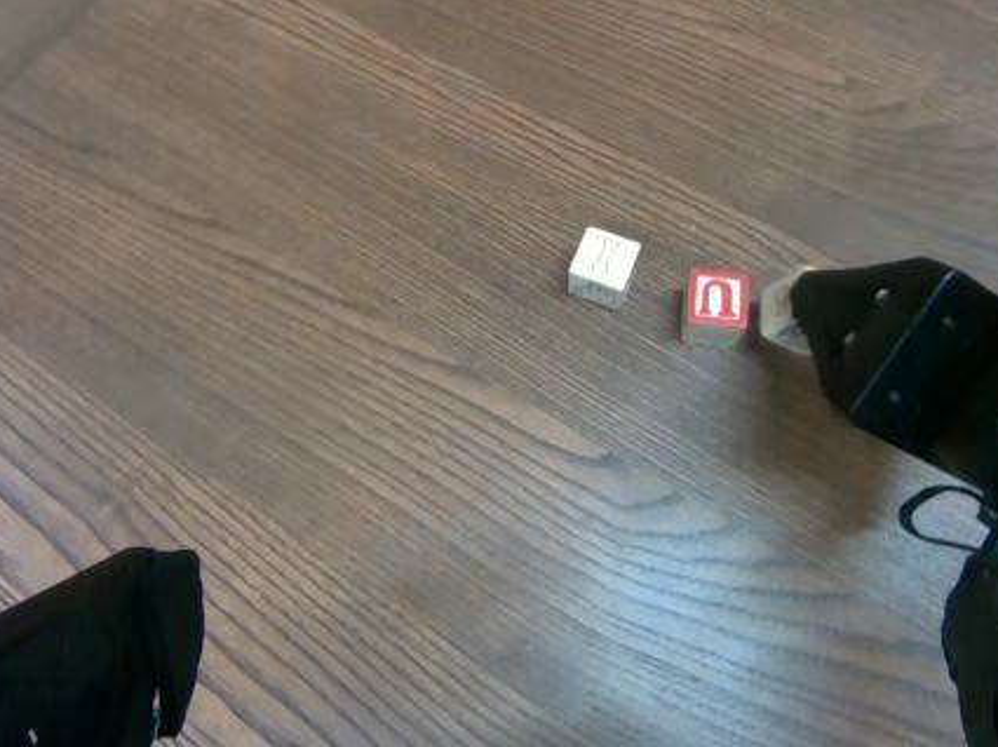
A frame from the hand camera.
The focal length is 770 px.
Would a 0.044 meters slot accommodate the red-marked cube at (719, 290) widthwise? Yep.
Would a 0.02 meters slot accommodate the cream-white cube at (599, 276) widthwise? Nope.
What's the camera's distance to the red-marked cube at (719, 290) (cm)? Approximately 39.0 centimeters.
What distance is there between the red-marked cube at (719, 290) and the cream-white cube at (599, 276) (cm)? Approximately 6.1 centimeters.
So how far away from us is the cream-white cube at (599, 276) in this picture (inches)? Approximately 15.6 inches.
